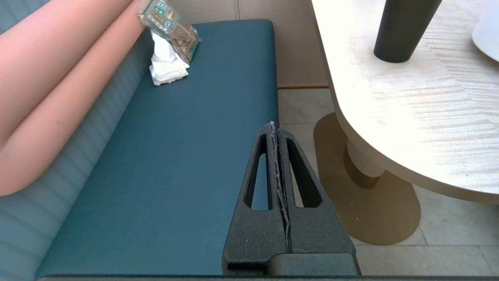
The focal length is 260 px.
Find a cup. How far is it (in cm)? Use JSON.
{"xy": [401, 31], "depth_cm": 39.5}
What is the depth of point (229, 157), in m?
0.66
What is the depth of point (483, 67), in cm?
41.6
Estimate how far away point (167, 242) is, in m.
0.52
